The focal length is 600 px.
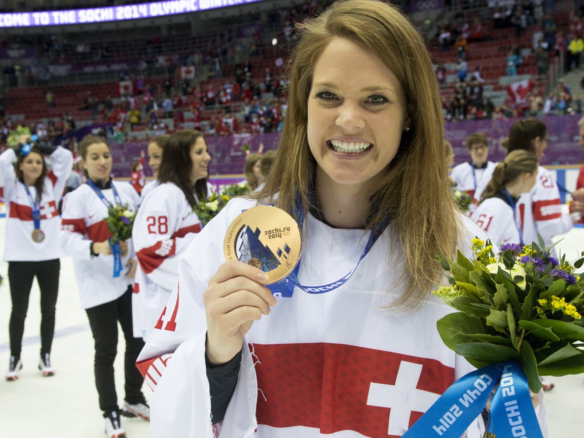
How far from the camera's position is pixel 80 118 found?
27.6 m

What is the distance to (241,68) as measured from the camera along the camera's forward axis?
25274 mm

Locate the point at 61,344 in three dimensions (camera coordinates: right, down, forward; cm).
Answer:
(-215, 117, 552)

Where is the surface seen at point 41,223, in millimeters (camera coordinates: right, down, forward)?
(-2041, 35, 4826)

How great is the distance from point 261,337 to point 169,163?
8.31 ft

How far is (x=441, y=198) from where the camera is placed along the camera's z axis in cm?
134

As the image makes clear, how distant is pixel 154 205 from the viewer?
137 inches

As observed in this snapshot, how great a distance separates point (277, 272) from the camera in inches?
43.9

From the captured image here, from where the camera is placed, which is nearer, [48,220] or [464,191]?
[48,220]

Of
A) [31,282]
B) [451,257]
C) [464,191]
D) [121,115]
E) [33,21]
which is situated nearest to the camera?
[451,257]

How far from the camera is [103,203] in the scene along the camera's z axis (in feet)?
13.4

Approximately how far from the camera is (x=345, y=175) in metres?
1.26

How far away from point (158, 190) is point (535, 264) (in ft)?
8.79

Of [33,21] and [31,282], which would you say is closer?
[31,282]

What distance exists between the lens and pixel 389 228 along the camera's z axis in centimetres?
132

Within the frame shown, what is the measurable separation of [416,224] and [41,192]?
170 inches

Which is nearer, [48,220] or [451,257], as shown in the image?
[451,257]

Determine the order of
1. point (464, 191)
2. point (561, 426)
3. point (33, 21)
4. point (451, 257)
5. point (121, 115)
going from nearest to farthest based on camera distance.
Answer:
1. point (451, 257)
2. point (561, 426)
3. point (464, 191)
4. point (121, 115)
5. point (33, 21)

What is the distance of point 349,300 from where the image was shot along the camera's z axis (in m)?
1.28

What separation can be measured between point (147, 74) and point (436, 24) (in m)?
14.0

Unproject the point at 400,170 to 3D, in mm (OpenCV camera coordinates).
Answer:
(246, -110, 1367)

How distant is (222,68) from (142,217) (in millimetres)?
24283

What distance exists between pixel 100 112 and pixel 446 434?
28169mm
